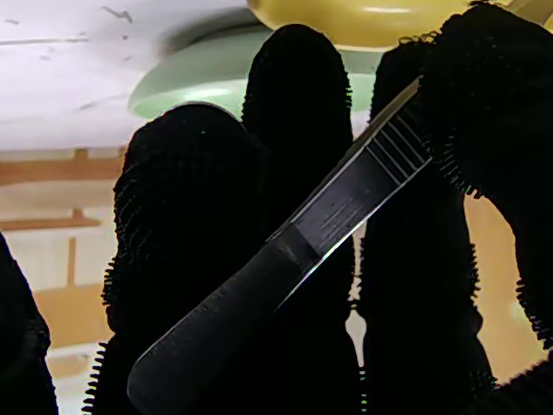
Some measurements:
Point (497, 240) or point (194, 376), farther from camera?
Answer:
point (497, 240)
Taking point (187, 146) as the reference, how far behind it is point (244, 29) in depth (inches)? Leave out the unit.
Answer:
3.2
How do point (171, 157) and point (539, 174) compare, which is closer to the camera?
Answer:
point (539, 174)
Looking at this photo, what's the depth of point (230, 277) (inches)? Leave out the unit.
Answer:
3.6
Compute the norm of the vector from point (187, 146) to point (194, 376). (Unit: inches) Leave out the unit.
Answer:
1.4
